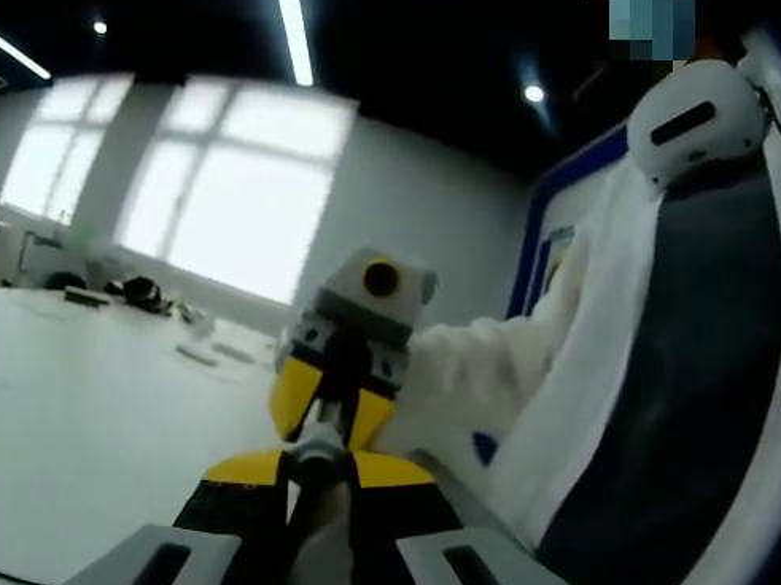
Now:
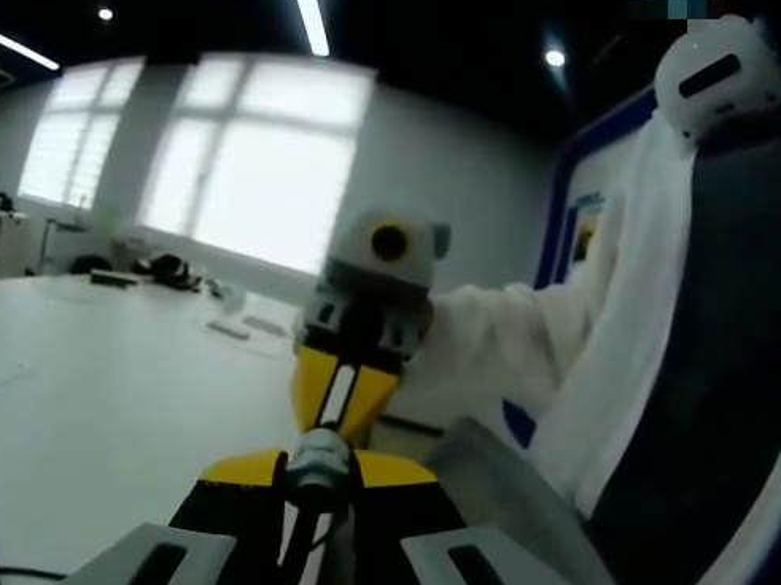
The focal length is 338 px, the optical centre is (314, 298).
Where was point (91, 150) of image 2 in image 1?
[74, 164]
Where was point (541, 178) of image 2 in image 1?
[516, 212]
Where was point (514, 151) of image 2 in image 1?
[490, 185]
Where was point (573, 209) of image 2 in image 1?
[546, 242]
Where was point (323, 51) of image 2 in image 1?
[307, 81]
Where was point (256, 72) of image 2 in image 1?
[240, 98]
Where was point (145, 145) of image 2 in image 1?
[127, 164]
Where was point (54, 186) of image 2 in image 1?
[36, 198]
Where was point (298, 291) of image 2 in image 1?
[269, 321]
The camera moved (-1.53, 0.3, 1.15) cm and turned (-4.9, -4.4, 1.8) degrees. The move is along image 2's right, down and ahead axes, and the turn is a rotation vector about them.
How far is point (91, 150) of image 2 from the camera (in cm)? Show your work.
In image 1: (74, 164)
Lens distortion: too large to triangulate
Depth by eye ≈ 256.1 cm
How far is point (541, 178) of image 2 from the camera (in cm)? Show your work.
In image 1: (516, 212)
Lens distortion: too large to triangulate
Depth by eye ≈ 209.1 cm
